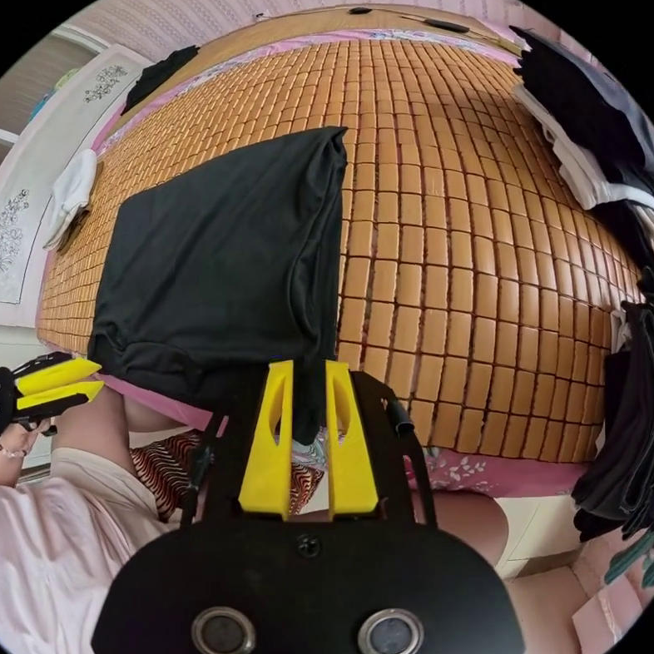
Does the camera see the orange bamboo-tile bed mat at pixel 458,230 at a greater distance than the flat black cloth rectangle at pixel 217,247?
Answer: No
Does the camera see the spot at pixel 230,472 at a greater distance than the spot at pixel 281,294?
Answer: No
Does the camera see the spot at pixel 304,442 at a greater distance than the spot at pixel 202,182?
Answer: No
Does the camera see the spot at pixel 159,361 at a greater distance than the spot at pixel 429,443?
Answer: Yes
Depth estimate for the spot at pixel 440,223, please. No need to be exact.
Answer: Approximately 7 inches
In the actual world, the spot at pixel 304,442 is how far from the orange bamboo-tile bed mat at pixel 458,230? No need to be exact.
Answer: Approximately 9 inches
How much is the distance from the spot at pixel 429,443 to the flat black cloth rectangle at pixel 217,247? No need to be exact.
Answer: Approximately 11 inches
